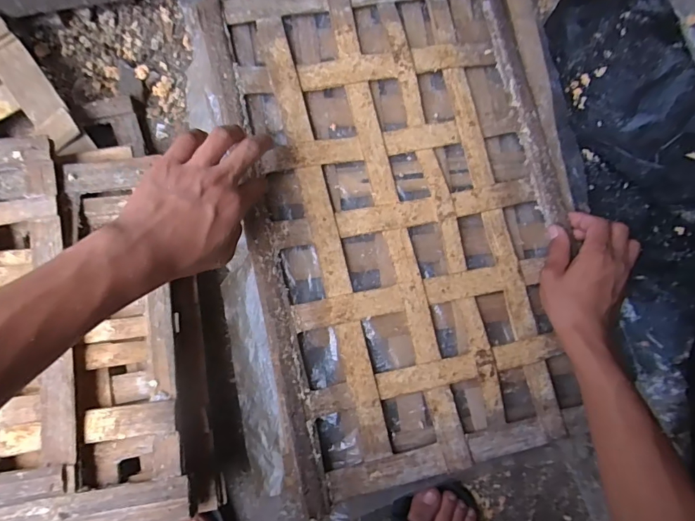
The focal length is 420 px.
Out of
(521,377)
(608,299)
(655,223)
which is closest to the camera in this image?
(608,299)

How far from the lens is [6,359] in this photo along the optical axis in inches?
8.62

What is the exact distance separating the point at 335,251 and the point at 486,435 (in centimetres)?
24.0

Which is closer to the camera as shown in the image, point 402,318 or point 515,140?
point 402,318

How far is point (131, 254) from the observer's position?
11.20 inches

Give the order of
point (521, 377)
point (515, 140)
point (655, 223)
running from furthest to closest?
point (655, 223), point (515, 140), point (521, 377)

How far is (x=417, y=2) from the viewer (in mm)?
491

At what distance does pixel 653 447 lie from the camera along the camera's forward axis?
12.66 inches

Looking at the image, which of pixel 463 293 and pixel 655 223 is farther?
pixel 655 223

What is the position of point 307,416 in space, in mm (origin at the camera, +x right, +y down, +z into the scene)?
(-38, 148, 393)

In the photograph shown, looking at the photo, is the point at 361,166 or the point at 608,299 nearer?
the point at 608,299

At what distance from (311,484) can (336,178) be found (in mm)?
304

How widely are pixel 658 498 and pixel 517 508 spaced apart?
0.727 feet

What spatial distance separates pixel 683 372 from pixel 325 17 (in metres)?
0.534

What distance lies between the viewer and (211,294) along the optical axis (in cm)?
47.5

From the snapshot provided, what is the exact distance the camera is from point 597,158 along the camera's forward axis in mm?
550

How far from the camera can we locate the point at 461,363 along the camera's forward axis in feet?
1.399

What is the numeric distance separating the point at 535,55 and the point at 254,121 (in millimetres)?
336

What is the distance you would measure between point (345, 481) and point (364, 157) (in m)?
0.326

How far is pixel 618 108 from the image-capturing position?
0.551 meters

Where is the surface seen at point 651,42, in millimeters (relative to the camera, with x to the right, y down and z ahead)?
(380, -273, 533)

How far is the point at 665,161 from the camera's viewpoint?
0.503 metres

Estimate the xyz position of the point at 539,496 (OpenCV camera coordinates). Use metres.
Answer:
(0.226, 0.278, 0.486)
